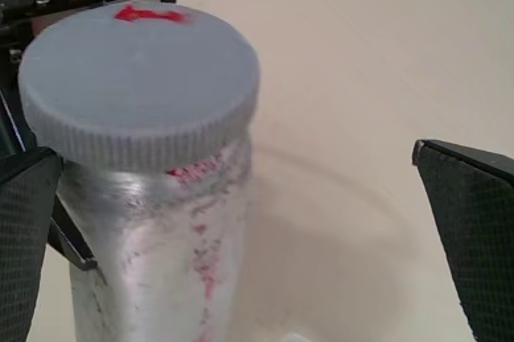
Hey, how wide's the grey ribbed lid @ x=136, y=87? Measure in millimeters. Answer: 49 millimeters
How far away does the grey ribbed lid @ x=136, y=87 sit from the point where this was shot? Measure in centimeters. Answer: 10.7 centimeters
